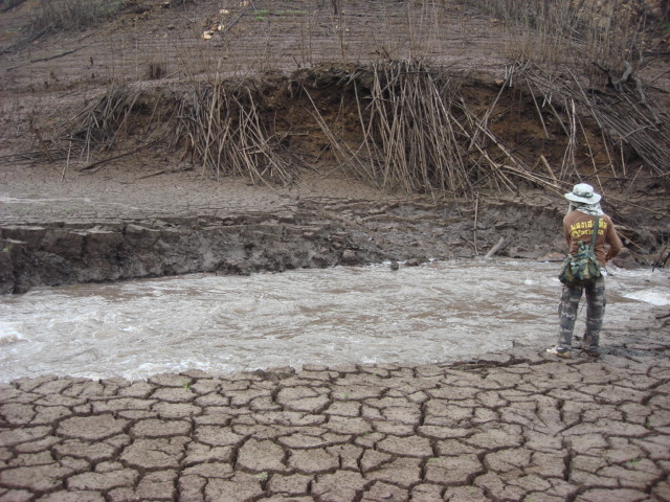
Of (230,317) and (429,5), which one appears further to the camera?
(429,5)

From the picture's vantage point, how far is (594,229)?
3975mm

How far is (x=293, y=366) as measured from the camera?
3.88 meters

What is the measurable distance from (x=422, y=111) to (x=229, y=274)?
162 inches

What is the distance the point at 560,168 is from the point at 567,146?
340mm

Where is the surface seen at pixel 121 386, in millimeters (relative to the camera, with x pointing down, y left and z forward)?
(775, 1218, 3445)

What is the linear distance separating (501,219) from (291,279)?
11.2 feet

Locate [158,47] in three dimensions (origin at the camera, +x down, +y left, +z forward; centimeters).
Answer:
(-396, 343, 1173)

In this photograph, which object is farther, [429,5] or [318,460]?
[429,5]

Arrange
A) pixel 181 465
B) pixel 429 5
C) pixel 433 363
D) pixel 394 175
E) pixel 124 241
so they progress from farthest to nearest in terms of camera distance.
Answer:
pixel 429 5 > pixel 394 175 > pixel 124 241 > pixel 433 363 > pixel 181 465

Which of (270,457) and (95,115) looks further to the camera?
(95,115)

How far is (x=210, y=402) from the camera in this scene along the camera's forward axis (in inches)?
129

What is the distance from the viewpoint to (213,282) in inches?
243

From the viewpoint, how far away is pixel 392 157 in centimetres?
877

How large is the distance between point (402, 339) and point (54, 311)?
116 inches

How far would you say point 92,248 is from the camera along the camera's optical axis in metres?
6.14

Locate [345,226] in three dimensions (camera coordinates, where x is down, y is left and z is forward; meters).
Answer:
(-0.31, -0.14, 7.55)

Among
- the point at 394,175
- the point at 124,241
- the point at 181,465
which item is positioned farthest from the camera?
the point at 394,175

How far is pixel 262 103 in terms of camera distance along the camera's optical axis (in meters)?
9.34

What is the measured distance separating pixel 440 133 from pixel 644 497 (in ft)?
22.4

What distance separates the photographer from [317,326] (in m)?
4.82

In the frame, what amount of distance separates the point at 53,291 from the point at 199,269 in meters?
1.46

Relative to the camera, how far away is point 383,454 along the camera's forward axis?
2789mm
